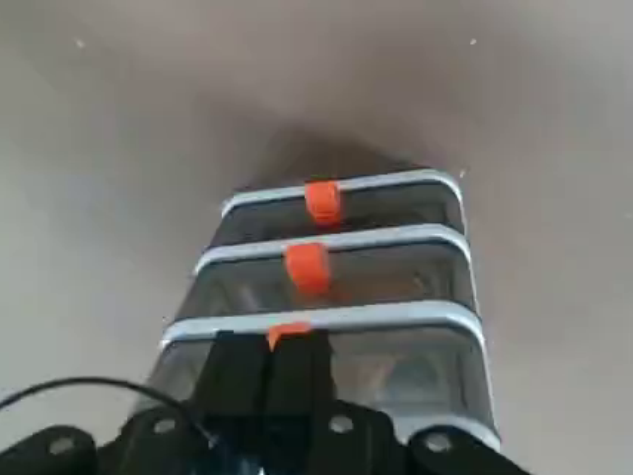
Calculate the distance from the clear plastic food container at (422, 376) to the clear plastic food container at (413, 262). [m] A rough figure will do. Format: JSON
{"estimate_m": 0.06}

